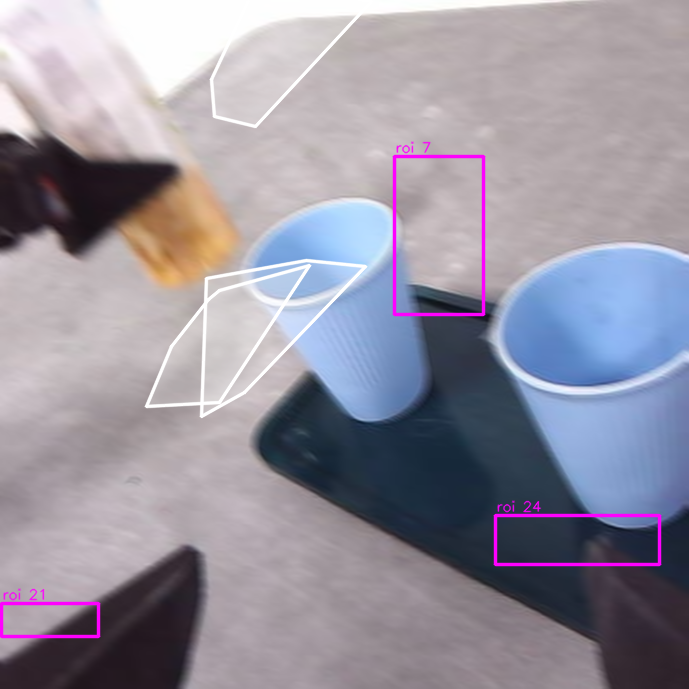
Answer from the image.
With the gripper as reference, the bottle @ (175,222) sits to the left.
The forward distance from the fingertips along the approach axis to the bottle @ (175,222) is 30.5 cm.
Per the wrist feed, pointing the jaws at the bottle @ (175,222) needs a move up.
